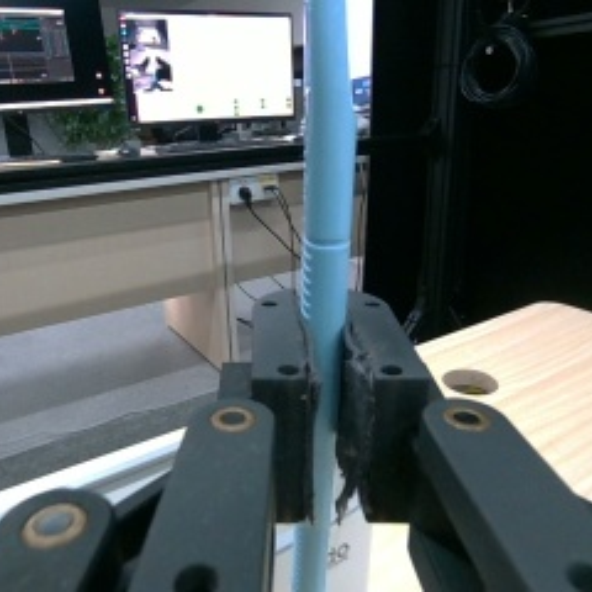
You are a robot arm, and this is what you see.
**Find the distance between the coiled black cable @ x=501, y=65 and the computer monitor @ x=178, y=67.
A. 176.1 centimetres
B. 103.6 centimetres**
B.

